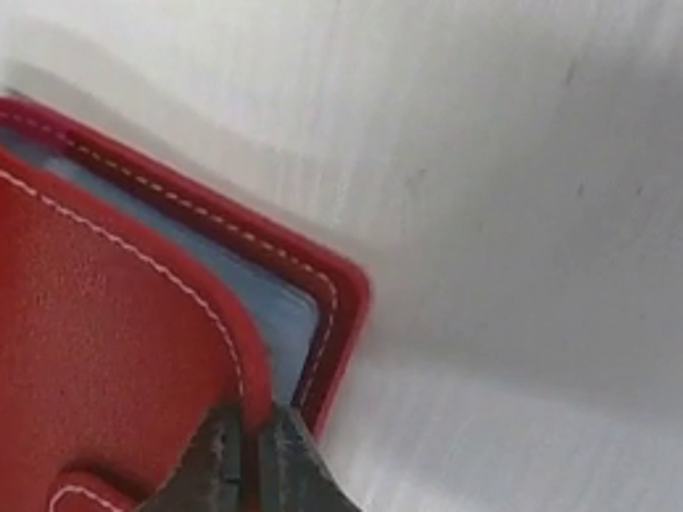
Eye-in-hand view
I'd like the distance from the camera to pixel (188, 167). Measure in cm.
16.1 centimetres

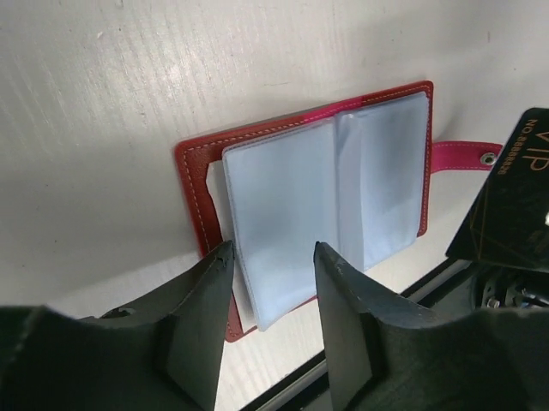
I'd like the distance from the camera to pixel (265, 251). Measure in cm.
15.8 centimetres

